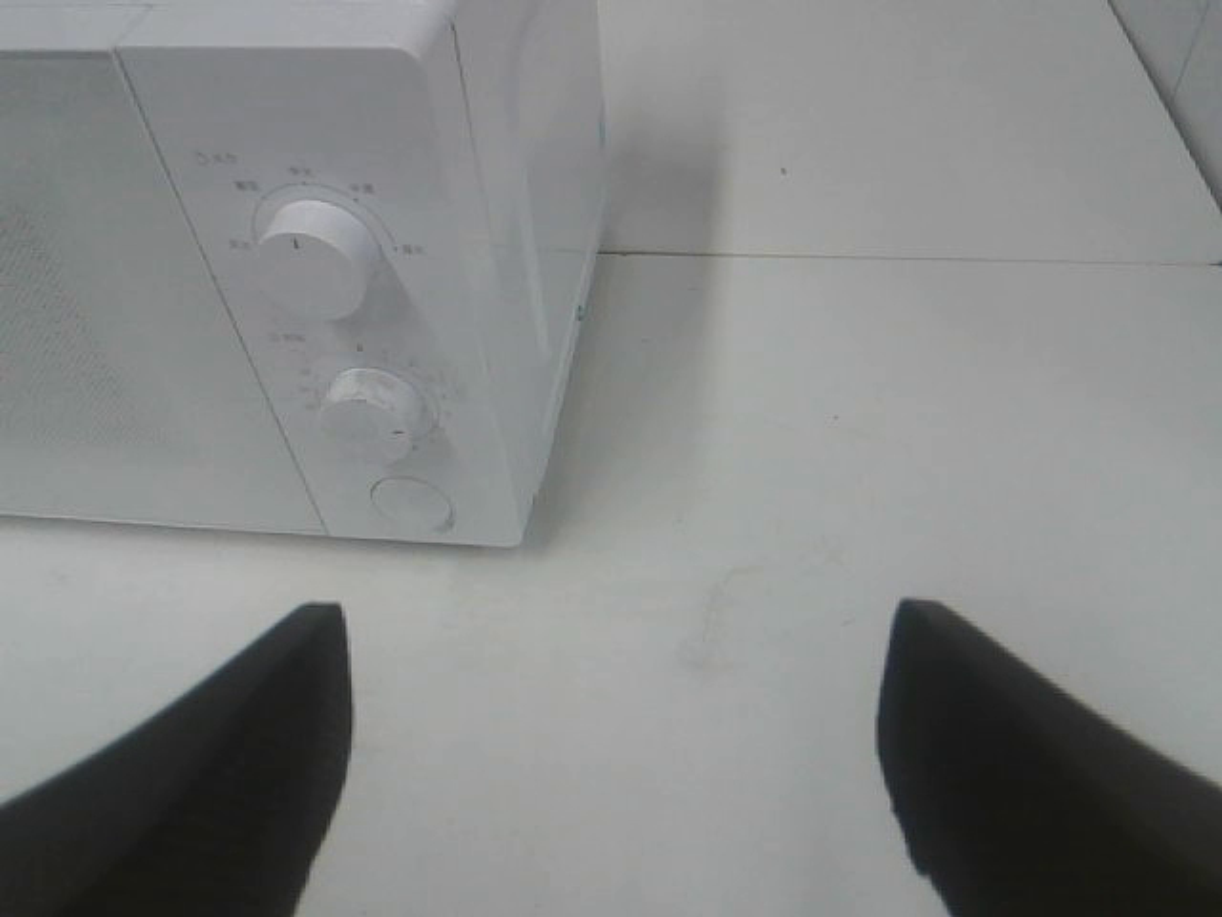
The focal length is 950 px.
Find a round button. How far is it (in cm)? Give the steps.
Position in the image: (319, 256)
Edges: (290, 308), (343, 211)
Span in pixels = √((343 - 290)² + (308 - 211)²) = 111 px
Physical span ≈ 3.9 cm
Depth = focal length · physical span / span in pixels = 950 · 3.9 / 111 = 33.4 cm
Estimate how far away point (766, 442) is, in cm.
49.8
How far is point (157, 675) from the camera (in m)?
0.423
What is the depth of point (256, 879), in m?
0.093
